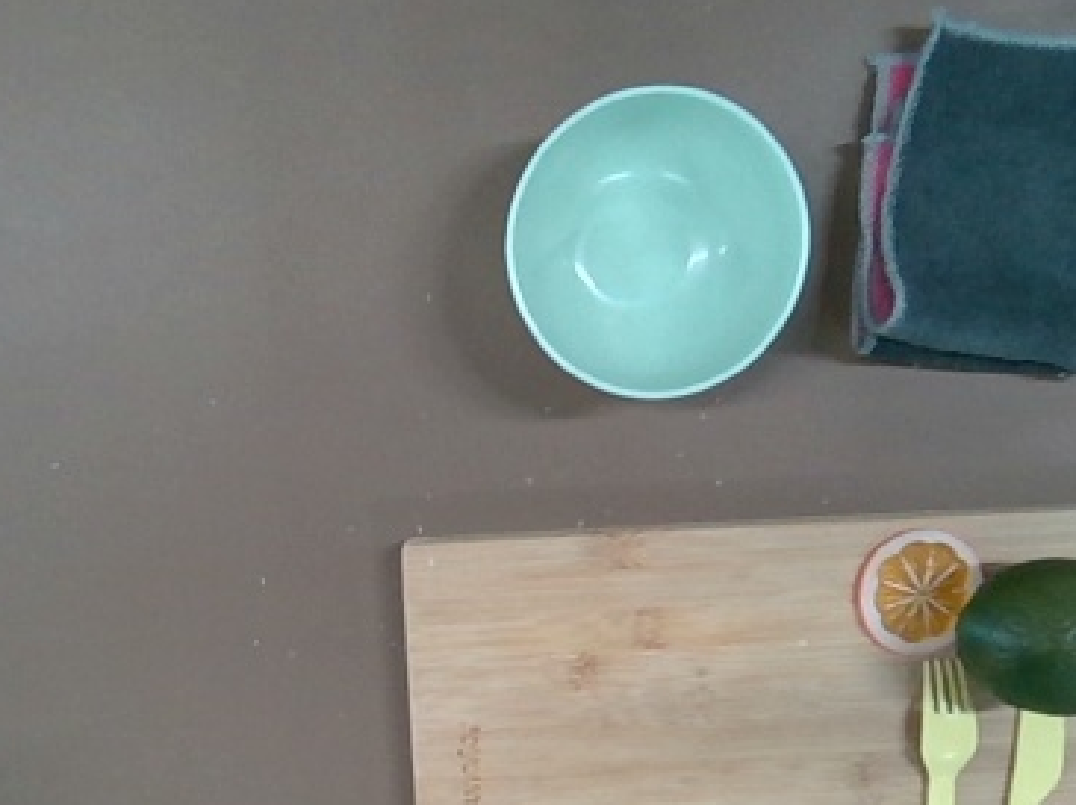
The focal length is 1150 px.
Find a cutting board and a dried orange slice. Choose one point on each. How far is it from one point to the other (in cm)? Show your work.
Cutting board: pixel (664, 732), depth ≈ 52.8 cm
Dried orange slice: pixel (921, 576), depth ≈ 51.0 cm
Offset across the image ≈ 13.3 cm
Depth offset = 52.8 − 51.0 = 1.8 cm
Total distance = √(offset across the image² + depth offset²) = √(13.3² + 1.8²) = 13.4 cm
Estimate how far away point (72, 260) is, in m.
0.497
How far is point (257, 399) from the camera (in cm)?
51.0
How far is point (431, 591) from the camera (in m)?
0.515
